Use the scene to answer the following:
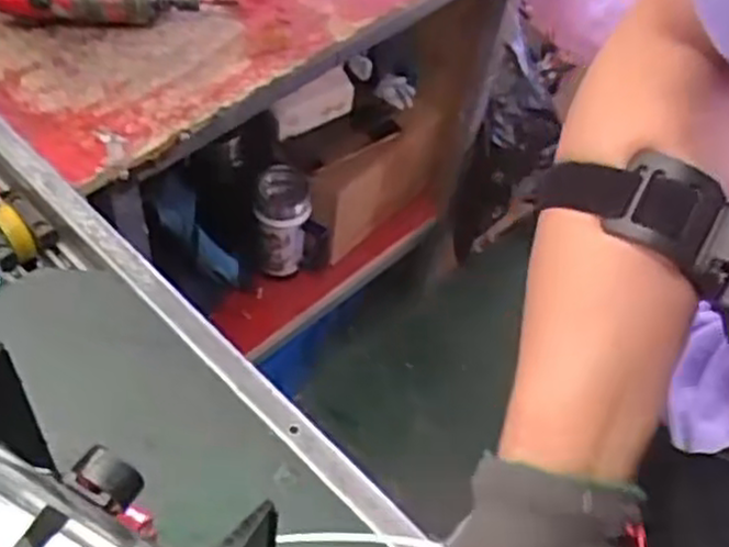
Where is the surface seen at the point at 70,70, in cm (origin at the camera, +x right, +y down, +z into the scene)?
(-26.7, -18.3, 72.8)

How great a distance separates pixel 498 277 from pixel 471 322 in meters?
0.121

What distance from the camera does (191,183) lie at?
114.9 centimetres

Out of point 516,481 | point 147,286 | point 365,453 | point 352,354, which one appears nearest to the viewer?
point 516,481

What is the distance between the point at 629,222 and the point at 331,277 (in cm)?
95.2

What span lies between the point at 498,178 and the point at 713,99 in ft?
3.424

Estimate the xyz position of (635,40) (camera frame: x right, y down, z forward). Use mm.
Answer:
(110, -95, 345)

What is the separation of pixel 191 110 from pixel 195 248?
47.3 centimetres

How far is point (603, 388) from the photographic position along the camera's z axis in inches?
12.42

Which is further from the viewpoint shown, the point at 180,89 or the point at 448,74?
the point at 448,74

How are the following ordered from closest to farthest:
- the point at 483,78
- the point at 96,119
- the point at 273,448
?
the point at 273,448 < the point at 96,119 < the point at 483,78

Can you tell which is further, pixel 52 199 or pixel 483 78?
pixel 483 78

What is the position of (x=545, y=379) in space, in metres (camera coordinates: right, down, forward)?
(0.070, 0.041, 0.319)

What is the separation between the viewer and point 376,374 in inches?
60.28

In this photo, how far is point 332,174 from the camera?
3.912ft

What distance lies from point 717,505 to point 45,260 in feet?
1.805

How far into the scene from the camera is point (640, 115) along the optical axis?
1.084 feet

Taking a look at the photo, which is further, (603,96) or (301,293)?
(301,293)

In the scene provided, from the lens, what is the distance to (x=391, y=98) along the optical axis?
4.152 ft

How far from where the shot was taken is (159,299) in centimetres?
57.3

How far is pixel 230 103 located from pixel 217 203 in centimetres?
45.8

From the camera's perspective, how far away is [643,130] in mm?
329

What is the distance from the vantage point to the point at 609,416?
0.315 metres
